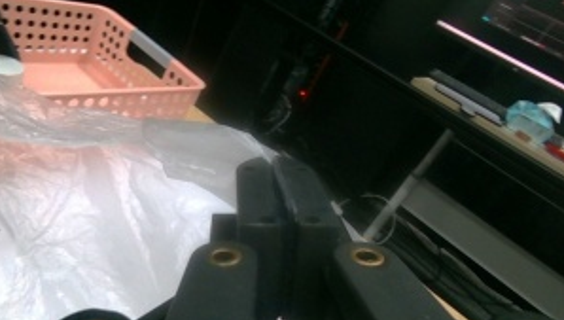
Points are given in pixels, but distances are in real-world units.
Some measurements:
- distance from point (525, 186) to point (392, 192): 1.4ft
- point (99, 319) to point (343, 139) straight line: 6.1ft
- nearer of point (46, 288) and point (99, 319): point (99, 319)
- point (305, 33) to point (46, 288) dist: 3.4ft
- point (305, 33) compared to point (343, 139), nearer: point (305, 33)
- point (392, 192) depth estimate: 5.6ft
